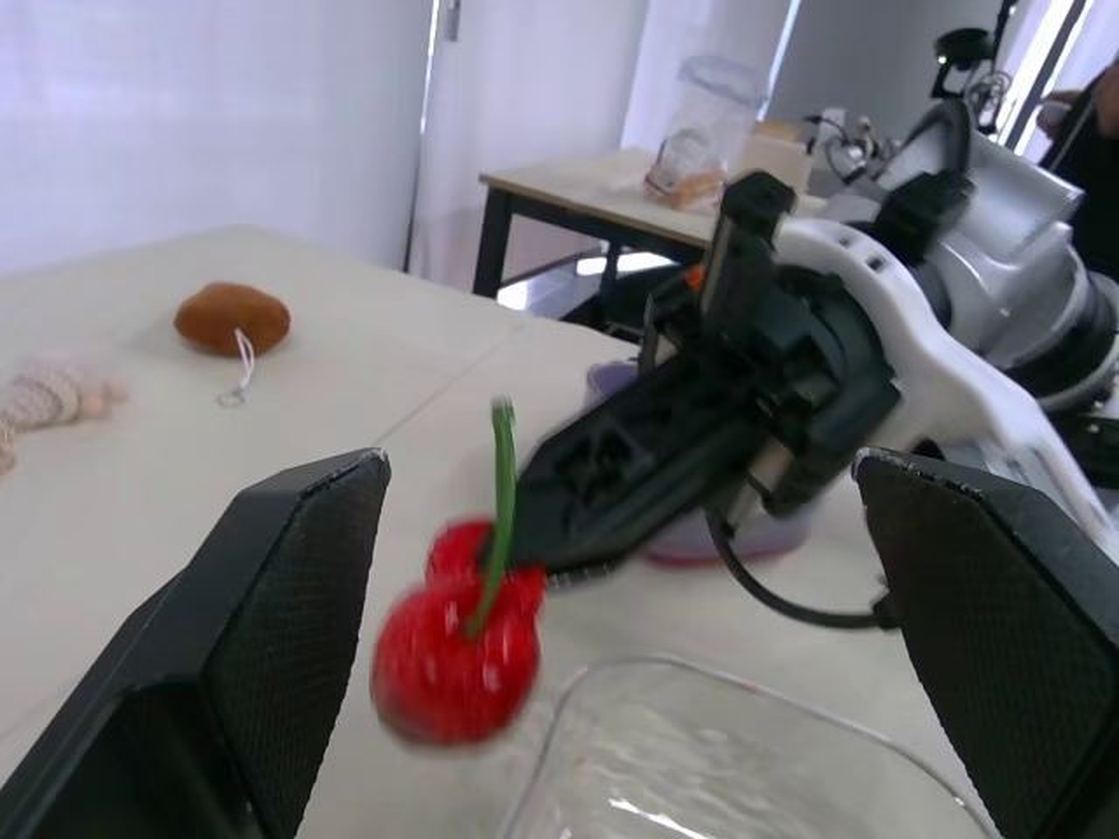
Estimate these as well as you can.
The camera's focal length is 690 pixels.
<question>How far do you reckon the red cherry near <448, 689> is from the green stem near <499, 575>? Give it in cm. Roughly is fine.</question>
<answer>2 centimetres</answer>
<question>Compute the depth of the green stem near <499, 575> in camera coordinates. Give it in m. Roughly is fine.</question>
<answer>0.12 metres</answer>
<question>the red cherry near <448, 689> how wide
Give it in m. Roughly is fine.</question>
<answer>0.03 metres</answer>
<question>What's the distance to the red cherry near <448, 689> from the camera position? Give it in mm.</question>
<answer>113 millimetres</answer>
